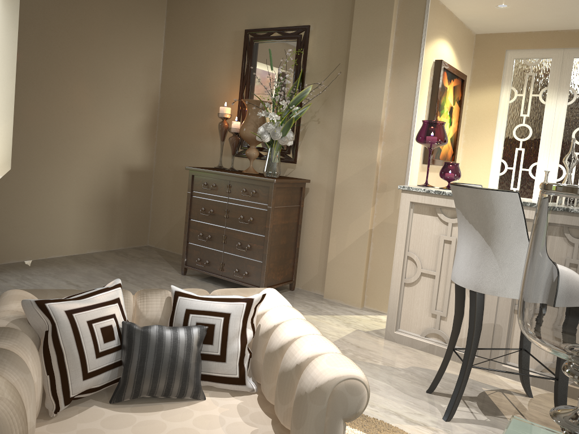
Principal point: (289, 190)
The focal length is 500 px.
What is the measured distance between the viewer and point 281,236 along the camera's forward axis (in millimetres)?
3413

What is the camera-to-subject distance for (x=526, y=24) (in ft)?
11.8

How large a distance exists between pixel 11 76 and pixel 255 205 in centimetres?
195

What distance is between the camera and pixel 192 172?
365 cm

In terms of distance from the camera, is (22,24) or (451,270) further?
(22,24)

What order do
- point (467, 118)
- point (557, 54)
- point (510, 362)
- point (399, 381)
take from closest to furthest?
point (399, 381)
point (510, 362)
point (557, 54)
point (467, 118)

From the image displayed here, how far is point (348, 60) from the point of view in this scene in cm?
343

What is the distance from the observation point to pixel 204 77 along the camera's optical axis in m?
4.20

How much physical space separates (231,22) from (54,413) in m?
3.43

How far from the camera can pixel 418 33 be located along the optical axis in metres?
3.15

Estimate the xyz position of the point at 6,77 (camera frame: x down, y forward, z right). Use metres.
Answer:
(-0.80, 3.54, -2.00)

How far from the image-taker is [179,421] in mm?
1160

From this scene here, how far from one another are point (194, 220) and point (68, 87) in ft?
4.60

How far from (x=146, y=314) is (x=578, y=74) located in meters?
3.52

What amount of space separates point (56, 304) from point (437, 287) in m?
2.02

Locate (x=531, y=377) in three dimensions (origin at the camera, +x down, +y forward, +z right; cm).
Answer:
(90, 240, 116)

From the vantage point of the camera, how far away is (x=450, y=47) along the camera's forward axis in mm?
3541

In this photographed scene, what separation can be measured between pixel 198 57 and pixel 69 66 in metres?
1.01

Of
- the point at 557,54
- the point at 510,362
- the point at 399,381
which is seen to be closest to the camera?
the point at 399,381

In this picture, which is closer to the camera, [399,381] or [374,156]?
[399,381]

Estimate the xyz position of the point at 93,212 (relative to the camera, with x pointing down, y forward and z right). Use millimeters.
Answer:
(185, 4107, -1607)

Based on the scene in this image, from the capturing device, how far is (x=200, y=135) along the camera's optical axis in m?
4.23

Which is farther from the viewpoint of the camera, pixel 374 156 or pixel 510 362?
pixel 374 156
